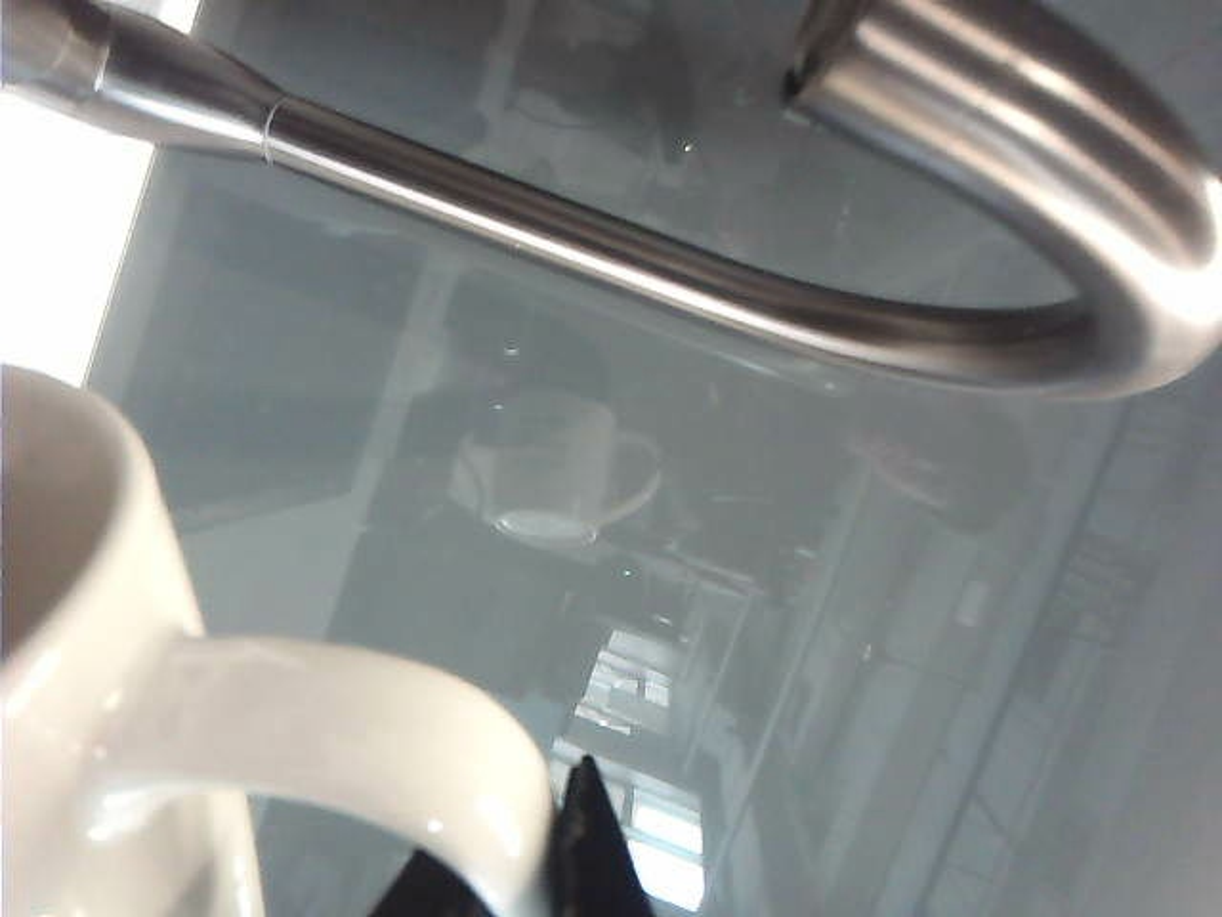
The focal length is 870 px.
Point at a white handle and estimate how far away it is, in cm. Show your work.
Location: (384, 740)
Opposite edges: (117, 720), (552, 805)
Size in pixels = sqrt((552 - 117)**2 + (805 - 720)**2) = 443 px
Real size ~ 3.9 cm
Depth = focal length * real size / size in pixels = 870 * 3.9 / 443 = 7.7 cm
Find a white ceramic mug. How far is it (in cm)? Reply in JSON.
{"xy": [142, 725], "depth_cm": 7.3}
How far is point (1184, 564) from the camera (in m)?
0.355
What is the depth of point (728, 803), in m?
0.371
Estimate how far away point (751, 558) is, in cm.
36.1
